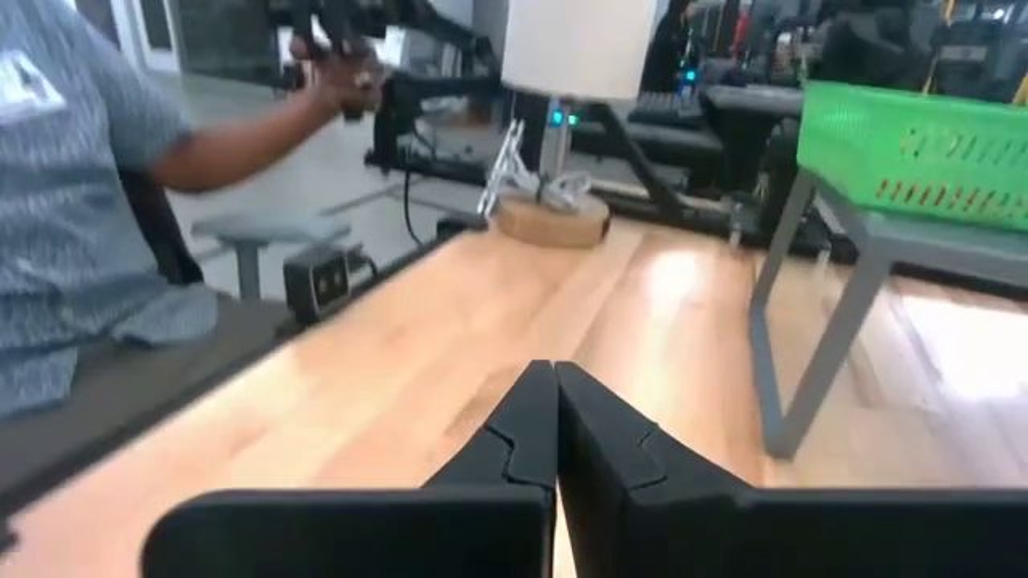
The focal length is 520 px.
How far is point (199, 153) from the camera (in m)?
0.509
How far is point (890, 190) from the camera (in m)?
0.276
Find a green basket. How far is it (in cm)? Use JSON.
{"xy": [919, 153], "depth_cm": 26.4}
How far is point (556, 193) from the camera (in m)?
0.626
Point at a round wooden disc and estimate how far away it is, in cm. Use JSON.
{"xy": [530, 222], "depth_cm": 61.4}
